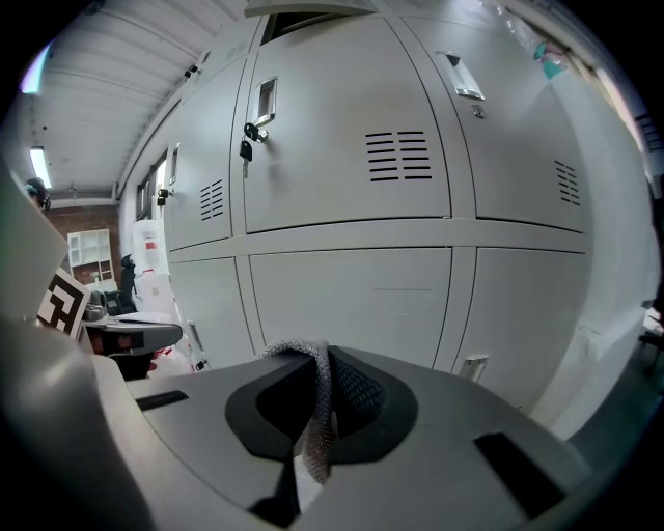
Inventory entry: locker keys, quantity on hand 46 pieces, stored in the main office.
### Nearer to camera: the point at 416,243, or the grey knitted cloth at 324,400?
The grey knitted cloth at 324,400

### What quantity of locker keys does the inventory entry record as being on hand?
The entry records 46 pieces on hand.

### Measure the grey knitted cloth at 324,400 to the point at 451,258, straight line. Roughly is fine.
18 centimetres

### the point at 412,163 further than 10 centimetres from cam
Yes

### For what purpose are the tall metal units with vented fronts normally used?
Storing personal belongings securely.

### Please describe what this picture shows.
A wide-angle view shows a gripper holding a piece of grey textured fabric in front of a bank of light grey metal lockers, with part of a room visible to the left.

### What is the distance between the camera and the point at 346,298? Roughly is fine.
19 centimetres

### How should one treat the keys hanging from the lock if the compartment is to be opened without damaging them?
Turn them gently, without forcing.

